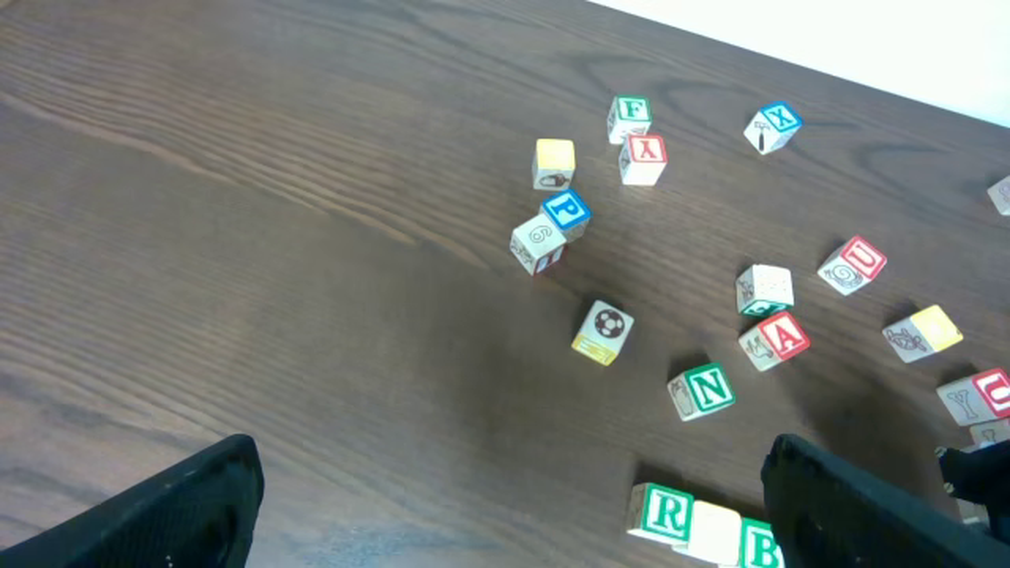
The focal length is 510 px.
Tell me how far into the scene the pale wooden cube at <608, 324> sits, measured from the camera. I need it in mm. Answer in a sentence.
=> The pale wooden cube at <608, 324> sits 356 millimeters from the camera.
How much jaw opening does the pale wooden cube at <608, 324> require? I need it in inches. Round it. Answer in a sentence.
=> Width-wise, the pale wooden cube at <608, 324> comes in at 1 inch.
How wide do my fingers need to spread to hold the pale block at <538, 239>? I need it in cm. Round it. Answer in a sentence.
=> The breadth of the pale block at <538, 239> is about 4 centimeters.
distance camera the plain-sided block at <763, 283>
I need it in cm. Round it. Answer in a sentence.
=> Measured from the camera, the plain-sided block at <763, 283> is 38 centimeters away.
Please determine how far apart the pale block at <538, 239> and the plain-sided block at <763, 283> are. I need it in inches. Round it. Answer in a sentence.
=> The real-world distance between the pale block at <538, 239> and the plain-sided block at <763, 283> is approximately 7 inches.
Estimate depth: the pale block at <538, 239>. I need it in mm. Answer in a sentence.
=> The camera is separated from the pale block at <538, 239> by 381 millimeters.
